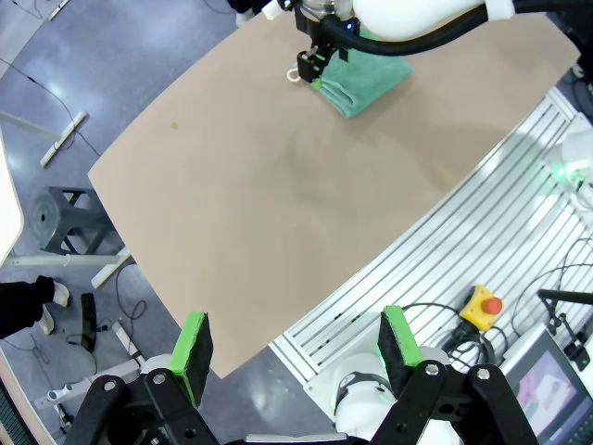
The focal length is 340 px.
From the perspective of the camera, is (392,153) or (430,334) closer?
(392,153)

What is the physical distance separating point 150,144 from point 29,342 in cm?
216.3

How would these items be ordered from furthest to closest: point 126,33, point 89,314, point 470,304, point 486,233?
point 126,33 → point 89,314 → point 486,233 → point 470,304

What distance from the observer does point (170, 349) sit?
156.6 centimetres

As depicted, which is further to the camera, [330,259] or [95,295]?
[95,295]

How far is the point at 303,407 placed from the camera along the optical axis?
148.0 cm

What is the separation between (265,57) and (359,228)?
0.428m

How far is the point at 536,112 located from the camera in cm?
70.3

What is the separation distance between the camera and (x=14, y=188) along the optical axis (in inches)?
31.96

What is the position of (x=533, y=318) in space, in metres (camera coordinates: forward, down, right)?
(0.668, 0.222, 0.589)

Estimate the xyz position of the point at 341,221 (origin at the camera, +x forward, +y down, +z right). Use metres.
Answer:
(0.626, -0.014, 0.085)

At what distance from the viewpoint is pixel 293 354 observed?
75.6 centimetres

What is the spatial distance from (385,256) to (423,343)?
22.5 cm

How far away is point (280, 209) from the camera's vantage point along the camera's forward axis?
0.647 metres

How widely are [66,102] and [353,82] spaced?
2.230 metres

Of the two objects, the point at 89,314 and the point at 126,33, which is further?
the point at 126,33

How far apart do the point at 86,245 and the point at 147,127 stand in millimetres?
1379

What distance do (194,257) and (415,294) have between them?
1.614 ft

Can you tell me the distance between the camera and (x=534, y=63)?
0.583m

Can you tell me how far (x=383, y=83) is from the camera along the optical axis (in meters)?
0.628

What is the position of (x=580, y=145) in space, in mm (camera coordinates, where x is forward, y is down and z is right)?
(590, -204, 696)

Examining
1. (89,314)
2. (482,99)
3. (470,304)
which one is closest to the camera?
(482,99)

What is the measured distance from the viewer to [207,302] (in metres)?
0.655
